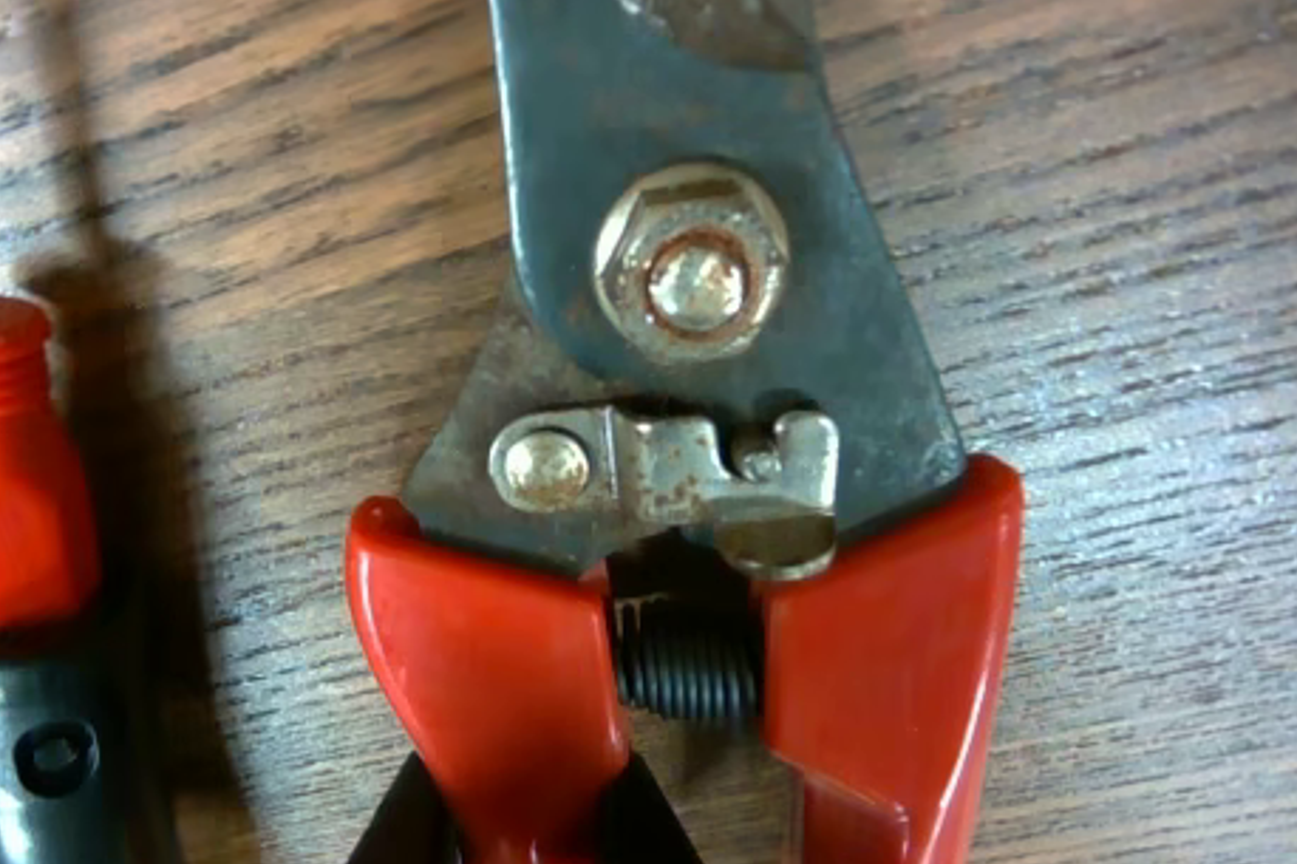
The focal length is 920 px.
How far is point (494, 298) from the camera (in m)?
0.073
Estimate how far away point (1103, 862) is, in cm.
10.3
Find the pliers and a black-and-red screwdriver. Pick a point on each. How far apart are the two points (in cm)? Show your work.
Pliers: at (698, 528), depth: about 7.3 cm
Black-and-red screwdriver: at (18, 624), depth: about 7.0 cm
Offset in the image plane: about 5.3 cm
Depth offset = 7.3 - 7.0 = 0.3 cm
Total distance = sqrt(offset in the image plane^2 + depth offset^2) = sqrt(5.3^2 + 0.3^2) = 5.3 cm
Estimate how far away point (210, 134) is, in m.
0.068
